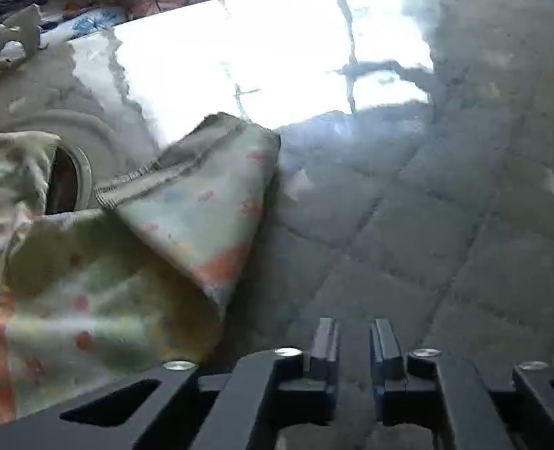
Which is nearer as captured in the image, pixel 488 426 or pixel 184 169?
pixel 488 426

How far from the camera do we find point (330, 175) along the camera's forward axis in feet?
0.886

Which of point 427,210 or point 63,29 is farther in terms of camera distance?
point 63,29

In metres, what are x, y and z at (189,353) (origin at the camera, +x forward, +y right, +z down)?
(0.197, -0.037, 0.053)

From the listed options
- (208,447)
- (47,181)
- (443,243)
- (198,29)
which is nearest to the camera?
(208,447)

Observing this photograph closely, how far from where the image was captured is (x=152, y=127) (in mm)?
344

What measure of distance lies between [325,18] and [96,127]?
0.800 feet

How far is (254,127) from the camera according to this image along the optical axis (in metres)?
0.295

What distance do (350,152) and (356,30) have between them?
194mm

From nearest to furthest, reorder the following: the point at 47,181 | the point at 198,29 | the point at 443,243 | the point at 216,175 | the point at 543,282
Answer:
the point at 543,282, the point at 443,243, the point at 216,175, the point at 47,181, the point at 198,29

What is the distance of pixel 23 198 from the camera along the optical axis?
302 millimetres

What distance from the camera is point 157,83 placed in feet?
1.304

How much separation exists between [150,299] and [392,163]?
0.149 meters

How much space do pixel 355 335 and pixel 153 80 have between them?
304mm

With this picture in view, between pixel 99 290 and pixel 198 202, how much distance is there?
2.64 inches

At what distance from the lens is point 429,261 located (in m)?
0.214

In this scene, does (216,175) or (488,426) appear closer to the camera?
(488,426)

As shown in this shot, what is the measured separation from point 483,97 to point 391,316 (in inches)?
7.60

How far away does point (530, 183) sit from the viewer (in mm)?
239

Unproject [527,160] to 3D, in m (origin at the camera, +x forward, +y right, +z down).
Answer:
(0.254, 0.143, -0.037)

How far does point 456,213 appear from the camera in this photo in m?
0.233

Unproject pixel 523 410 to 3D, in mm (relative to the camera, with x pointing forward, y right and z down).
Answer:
(78, 44, 35)

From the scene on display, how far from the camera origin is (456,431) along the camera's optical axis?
6.6 centimetres
